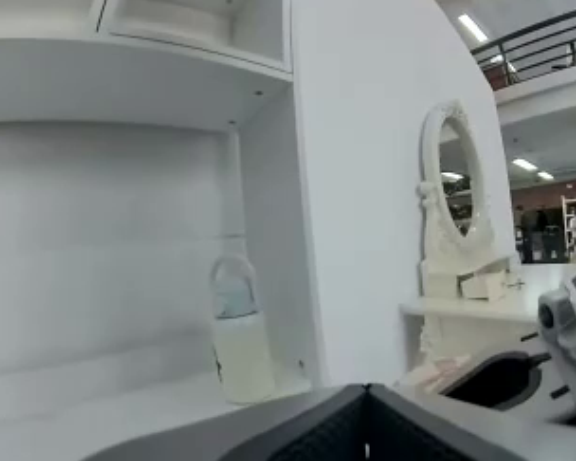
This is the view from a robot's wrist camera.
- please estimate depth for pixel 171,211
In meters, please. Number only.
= 0.590
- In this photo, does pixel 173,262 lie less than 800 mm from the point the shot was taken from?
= yes
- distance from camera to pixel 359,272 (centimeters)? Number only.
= 84.1
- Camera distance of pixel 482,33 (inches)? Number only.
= 134.6
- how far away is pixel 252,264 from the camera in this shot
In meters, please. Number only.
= 0.631
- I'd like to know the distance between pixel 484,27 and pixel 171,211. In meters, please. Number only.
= 5.395
